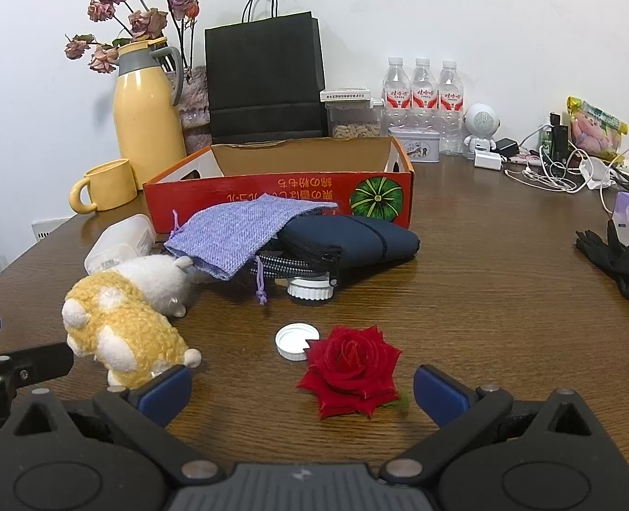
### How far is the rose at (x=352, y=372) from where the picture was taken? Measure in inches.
About 7.1 in

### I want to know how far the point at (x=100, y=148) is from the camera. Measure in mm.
About 921 mm

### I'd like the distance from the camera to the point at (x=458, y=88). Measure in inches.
About 26.9 in

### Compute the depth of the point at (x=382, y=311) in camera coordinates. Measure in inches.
About 10.7 in

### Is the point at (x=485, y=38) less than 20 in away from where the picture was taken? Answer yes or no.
No

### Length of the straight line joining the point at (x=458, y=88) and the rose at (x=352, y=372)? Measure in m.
About 0.740 m

